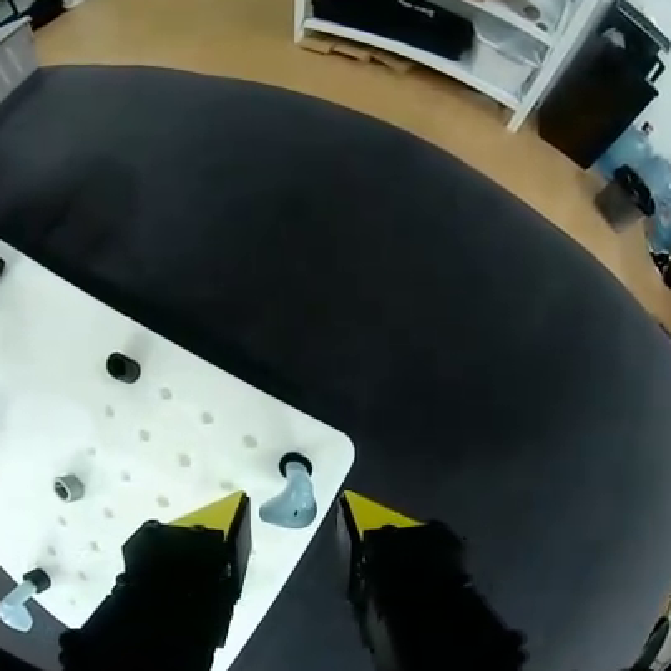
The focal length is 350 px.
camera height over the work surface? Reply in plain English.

The camera is 5.7 inches above the work surface.

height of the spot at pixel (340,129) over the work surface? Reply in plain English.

The spot at pixel (340,129) is 0.0 inches above the work surface.

